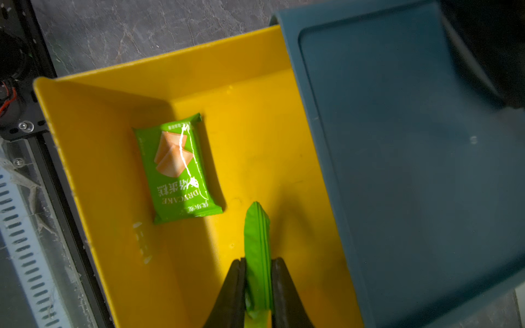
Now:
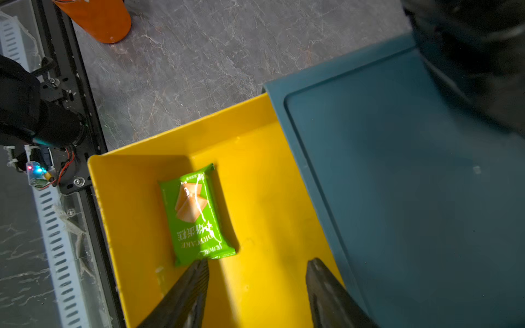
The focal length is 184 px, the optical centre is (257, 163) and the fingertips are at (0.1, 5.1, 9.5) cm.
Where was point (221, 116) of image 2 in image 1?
[215, 48]
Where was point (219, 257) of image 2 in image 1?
[205, 215]
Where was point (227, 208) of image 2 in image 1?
[214, 165]
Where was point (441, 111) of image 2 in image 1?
[447, 76]
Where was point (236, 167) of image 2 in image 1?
[227, 121]
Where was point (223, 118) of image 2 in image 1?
[217, 53]
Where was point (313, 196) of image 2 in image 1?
[320, 152]
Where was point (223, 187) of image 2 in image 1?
[210, 142]
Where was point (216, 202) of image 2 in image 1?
[203, 157]
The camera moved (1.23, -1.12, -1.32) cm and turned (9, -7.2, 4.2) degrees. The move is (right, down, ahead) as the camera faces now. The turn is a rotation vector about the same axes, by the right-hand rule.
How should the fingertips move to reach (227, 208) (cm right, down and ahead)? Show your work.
In image 1: (214, 165)
Lens distortion: small, but non-square pixels can throw off triangulation
Depth ≈ 16.9 cm
Right of the camera ≈ -2.7 cm
Down from the camera ≈ 3.9 cm
Offset = (right, down, depth) - fingertips = (-2.7, 3.9, 16.9) - (0.1, 5.1, 9.5) = (-2.8, -1.2, 7.4) cm
Would closing now pinch that exact spot? no
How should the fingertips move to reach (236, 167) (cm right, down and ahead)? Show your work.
In image 1: (227, 121)
Lens distortion: small, but non-square pixels can throw off triangulation
Depth ≈ 17.4 cm
Right of the camera = (x - centre x) * depth / focal length = (236 - 257) * 17.4 / 184 = -2.0 cm
Down from the camera = (y - centre y) * depth / focal length = (167 - 163) * 17.4 / 184 = 0.4 cm
Offset = (right, down, depth) - fingertips = (-2.0, 0.4, 17.4) - (0.1, 5.1, 9.5) = (-2.1, -4.7, 7.9) cm
Would closing now pinch that exact spot? no
